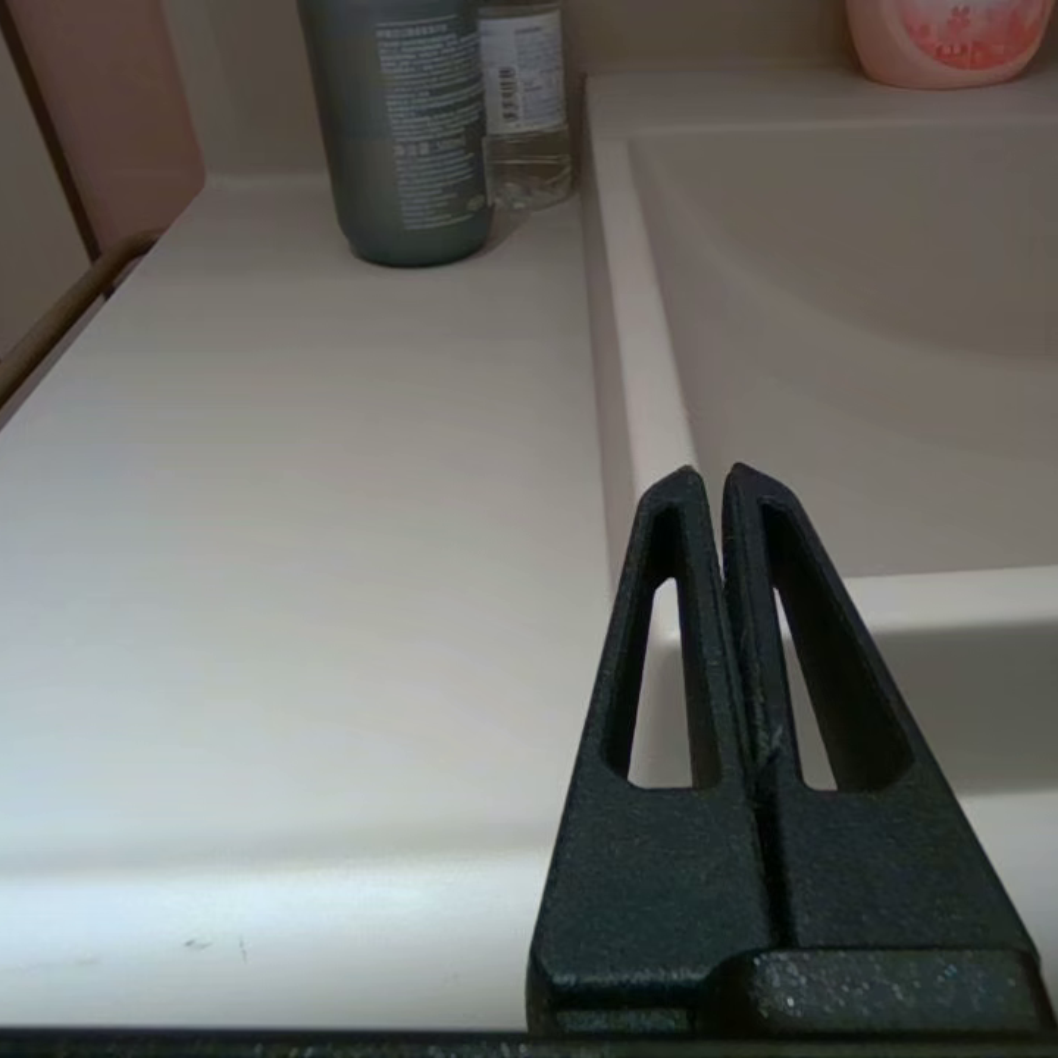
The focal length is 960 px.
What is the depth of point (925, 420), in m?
0.444
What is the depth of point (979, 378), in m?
0.484
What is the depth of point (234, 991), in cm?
18.5
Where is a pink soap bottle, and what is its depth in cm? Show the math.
Pixel: (957, 53)
Edge pixels: (855, 44), (1039, 44)
Apparent span = 1039 − 855 = 184 px
Real span ≈ 9.5 cm
Distance = focal length × real span / apparent span = 960 × 9.5 / 184 = 49.6 cm
